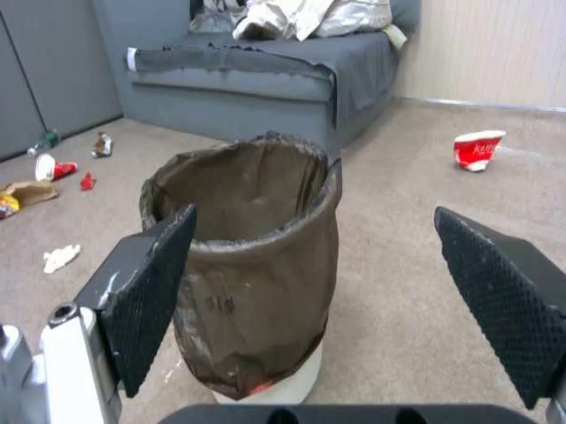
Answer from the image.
Estimate the distance between the camera and the point at column 180, row 365. Round it. Roughly 0.50 meters.
How far does the camera sit from the point at column 89, row 259? Round it. Roughly 0.76 meters.
What depth does the camera see the point at column 251, row 354 at? Round it. Roughly 0.33 meters.
Check: the point at column 167, row 32 nearer than 4 meters to camera? True or false? True.
Find the distance between the point at column 298, row 47 and the camera. Round it. Roughly 1.03 meters.
Let me know the depth of the point at column 25, row 190. Round it. Roughly 1.04 meters.
